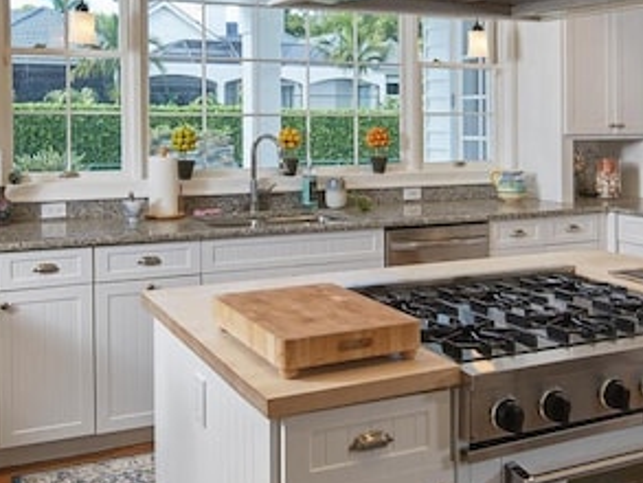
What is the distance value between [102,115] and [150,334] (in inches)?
49.3

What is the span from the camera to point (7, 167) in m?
3.91

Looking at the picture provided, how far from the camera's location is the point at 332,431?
5.25ft

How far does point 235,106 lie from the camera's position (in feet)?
14.6

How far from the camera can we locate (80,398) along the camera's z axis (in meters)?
3.45

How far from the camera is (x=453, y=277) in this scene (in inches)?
98.2

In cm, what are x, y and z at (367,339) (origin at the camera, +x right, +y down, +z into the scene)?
(9, 19, 168)

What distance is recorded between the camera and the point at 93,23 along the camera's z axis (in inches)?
152

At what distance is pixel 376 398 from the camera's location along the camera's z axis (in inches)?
63.3

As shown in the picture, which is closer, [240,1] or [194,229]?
[194,229]

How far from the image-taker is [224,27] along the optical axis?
4.38 metres

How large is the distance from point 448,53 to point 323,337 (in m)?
3.74

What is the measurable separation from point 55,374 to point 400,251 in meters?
1.67

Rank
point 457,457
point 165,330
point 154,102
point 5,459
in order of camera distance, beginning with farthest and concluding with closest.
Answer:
point 154,102 → point 5,459 → point 165,330 → point 457,457

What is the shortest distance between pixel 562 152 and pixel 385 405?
3562mm

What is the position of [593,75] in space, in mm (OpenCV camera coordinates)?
(1597, -977, 4850)

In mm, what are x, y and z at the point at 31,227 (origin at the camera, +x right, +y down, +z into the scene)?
(-1302, -67, 3709)

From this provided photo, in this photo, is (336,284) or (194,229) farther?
(194,229)

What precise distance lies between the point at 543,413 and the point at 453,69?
3.59 meters

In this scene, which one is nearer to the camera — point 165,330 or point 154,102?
point 165,330

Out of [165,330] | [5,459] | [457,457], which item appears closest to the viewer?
[457,457]

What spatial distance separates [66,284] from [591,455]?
88.3 inches

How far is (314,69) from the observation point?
4.64m
